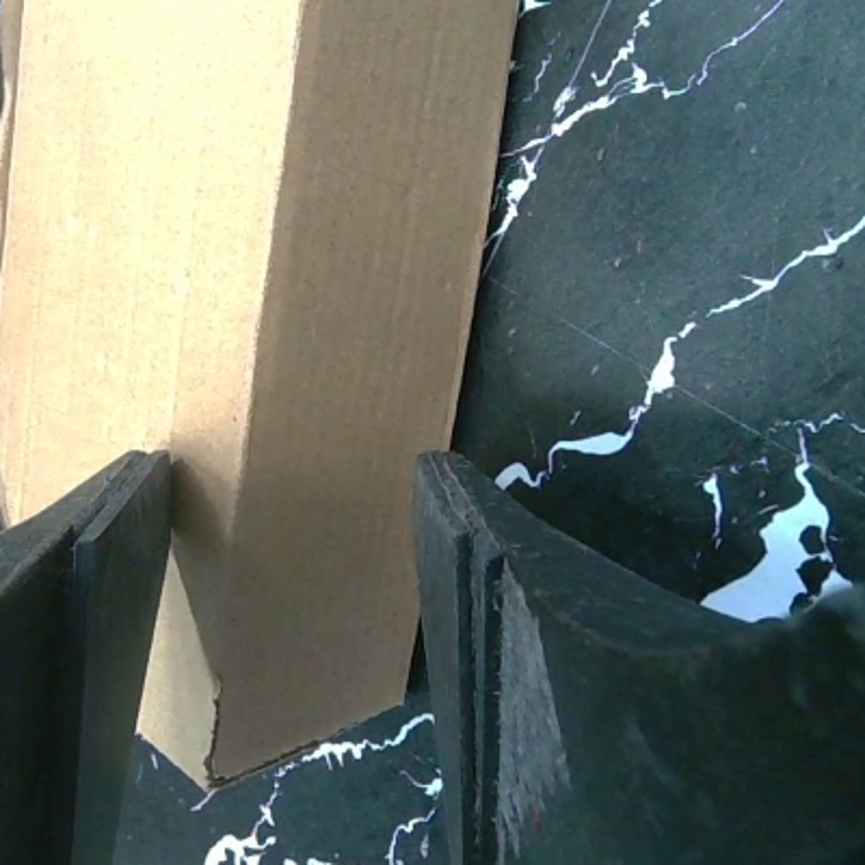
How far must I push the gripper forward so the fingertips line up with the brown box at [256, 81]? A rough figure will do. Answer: Roughly 3cm ahead of the tips.
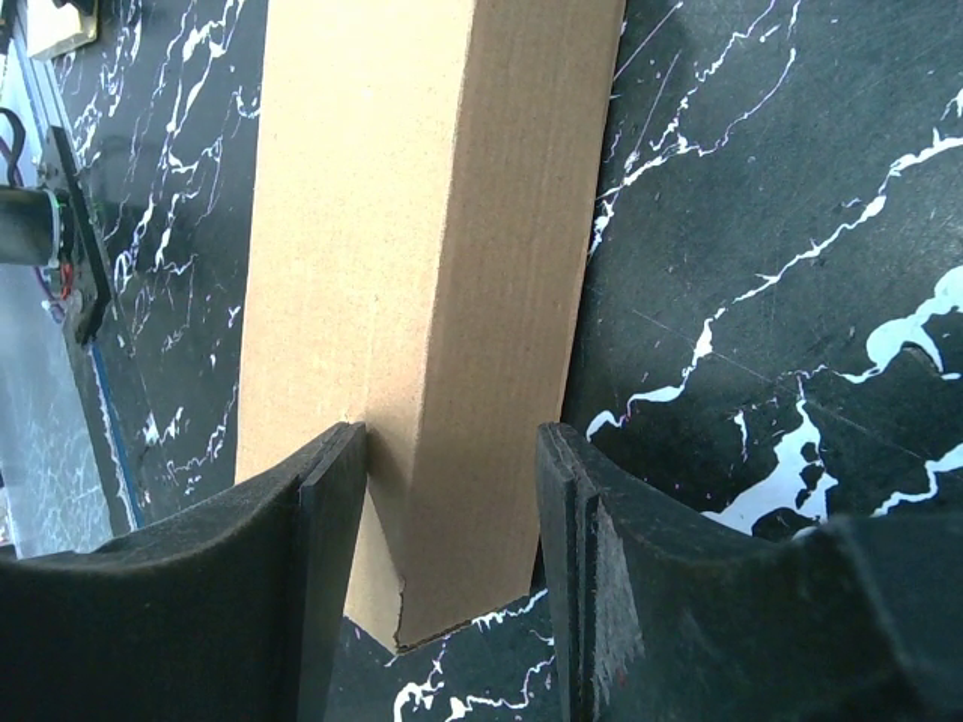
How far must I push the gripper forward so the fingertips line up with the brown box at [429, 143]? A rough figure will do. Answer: Roughly 4cm ahead of the tips.
